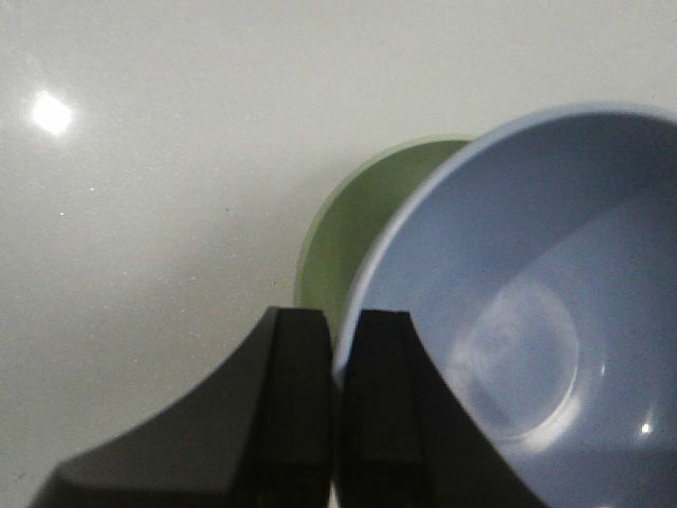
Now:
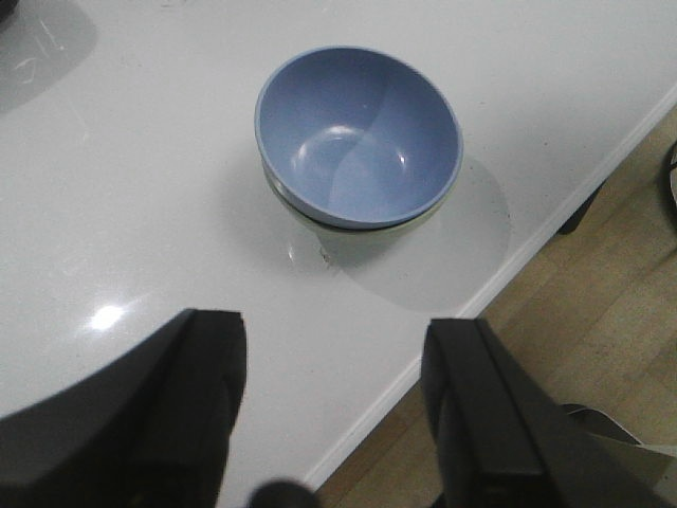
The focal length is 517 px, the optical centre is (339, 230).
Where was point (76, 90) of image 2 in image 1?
out of view
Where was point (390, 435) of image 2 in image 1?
hidden
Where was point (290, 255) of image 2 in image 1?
hidden
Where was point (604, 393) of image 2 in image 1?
hidden
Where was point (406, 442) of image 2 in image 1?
hidden
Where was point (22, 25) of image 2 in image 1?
out of view
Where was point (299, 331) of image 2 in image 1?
out of view
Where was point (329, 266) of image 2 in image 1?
hidden
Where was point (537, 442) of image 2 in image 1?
on the gripper
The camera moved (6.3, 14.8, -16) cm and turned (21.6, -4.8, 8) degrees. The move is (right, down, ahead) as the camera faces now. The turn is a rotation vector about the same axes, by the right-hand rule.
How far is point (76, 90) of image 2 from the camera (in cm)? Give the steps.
Same point in image 1: out of view, so can't triangulate
Estimated depth ≈ 45.6 cm
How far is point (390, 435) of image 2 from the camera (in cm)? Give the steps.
Same point in image 1: hidden, so can't triangulate
Estimated depth ≈ 101.8 cm
